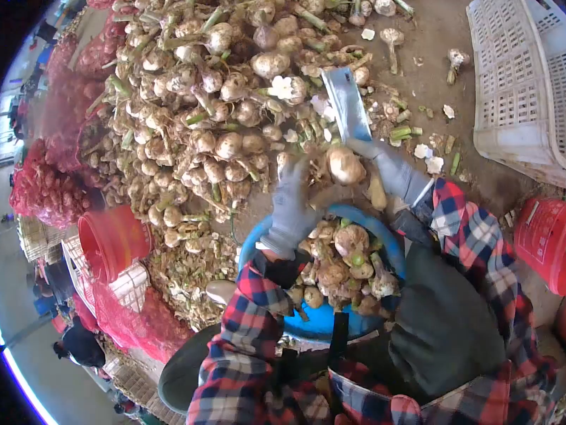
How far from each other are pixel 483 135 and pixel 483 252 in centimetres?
35.5

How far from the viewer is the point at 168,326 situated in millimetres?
709

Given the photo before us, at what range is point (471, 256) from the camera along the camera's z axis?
0.199 m

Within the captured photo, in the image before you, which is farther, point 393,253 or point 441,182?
point 393,253

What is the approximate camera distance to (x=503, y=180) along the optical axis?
353mm

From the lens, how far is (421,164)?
0.427 m

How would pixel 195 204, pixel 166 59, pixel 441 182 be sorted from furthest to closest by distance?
pixel 195 204, pixel 166 59, pixel 441 182

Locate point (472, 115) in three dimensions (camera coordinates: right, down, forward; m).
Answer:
(0.477, -0.256, 0.355)

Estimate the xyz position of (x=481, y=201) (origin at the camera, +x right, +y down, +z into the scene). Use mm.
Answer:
(528, -32, 402)

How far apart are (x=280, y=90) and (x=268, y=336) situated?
0.419 m

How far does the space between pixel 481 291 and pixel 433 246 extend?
117 mm

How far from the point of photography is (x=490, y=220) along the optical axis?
19.9cm

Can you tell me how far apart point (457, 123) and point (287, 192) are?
47.4cm

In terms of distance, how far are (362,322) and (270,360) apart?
30.3 centimetres

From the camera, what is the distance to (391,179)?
0.276m

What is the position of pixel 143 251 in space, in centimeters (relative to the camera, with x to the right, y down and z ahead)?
(-53.4, 14.5, 69.3)

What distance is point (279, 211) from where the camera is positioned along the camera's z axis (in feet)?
0.975

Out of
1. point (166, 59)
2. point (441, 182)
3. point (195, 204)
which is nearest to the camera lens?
point (441, 182)

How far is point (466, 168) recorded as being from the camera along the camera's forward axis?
1.297 feet

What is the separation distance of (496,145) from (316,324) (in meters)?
0.624

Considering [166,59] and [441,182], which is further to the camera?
[166,59]

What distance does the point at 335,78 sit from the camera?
0.282 metres
